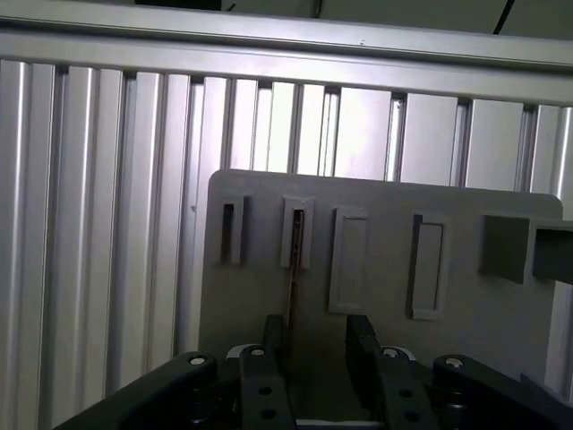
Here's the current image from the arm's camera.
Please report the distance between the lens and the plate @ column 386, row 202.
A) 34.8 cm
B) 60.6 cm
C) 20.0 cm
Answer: C
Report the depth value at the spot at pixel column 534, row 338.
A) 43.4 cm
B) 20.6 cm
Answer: B
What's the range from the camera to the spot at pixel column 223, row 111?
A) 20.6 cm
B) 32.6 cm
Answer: A
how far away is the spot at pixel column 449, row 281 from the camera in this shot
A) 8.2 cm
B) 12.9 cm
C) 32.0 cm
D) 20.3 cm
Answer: D
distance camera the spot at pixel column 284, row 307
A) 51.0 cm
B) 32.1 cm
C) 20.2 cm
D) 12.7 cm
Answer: C
